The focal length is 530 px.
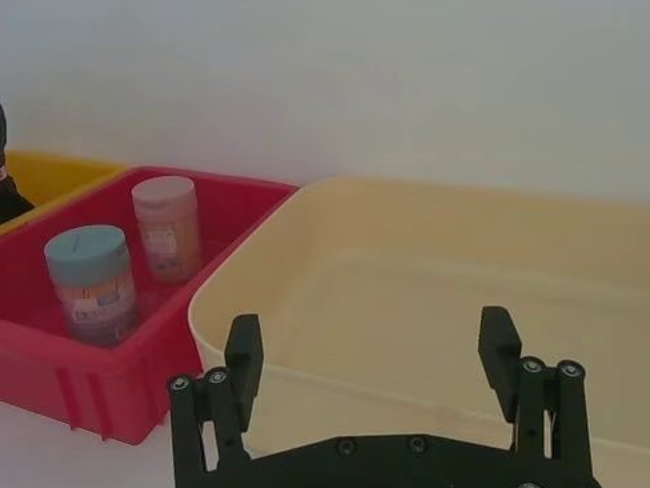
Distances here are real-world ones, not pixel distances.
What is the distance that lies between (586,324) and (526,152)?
5.47 inches

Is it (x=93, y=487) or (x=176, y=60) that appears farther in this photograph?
(x=176, y=60)

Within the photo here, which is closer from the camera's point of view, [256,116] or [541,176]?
[541,176]

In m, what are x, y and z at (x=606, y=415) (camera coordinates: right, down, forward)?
(0.171, 0.104, 0.314)

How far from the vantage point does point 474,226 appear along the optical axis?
441mm

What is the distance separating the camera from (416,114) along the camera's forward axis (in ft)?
1.391

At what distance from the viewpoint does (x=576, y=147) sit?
39.0 centimetres

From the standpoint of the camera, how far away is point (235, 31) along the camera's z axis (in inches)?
17.41

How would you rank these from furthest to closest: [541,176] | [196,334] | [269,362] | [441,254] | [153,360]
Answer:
[441,254] > [541,176] > [269,362] > [153,360] > [196,334]

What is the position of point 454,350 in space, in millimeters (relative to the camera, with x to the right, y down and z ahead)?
(93, 76, 375)

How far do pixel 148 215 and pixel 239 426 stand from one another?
315 millimetres

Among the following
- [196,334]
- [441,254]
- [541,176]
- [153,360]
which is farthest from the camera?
[441,254]

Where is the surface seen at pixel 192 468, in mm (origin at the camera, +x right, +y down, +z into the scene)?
(-31, 53, 128)

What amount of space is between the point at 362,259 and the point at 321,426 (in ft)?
0.817

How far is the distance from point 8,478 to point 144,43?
0.359m

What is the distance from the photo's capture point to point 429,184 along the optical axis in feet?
1.445

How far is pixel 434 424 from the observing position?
0.690ft

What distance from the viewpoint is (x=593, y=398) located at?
1.065ft

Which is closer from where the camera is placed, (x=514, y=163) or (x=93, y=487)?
(x=93, y=487)

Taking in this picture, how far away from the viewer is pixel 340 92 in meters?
0.437

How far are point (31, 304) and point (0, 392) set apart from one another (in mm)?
94

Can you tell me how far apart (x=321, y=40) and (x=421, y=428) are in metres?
0.320

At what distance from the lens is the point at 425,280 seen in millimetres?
451
